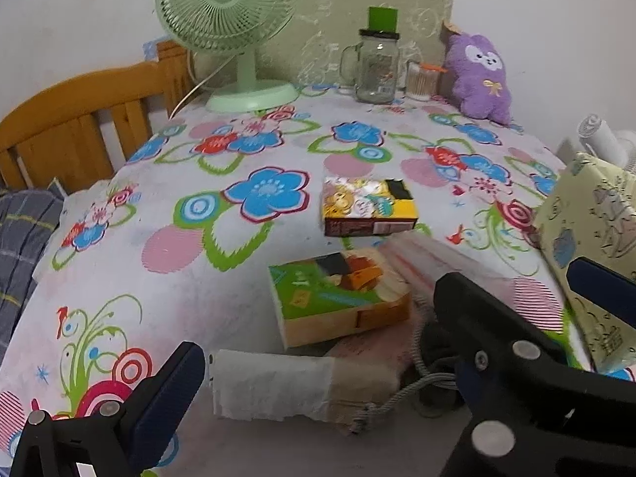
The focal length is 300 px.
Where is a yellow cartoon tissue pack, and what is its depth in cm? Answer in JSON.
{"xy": [356, 206], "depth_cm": 22.8}
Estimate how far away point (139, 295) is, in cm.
18.9
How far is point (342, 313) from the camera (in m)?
0.151
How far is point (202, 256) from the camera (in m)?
0.218
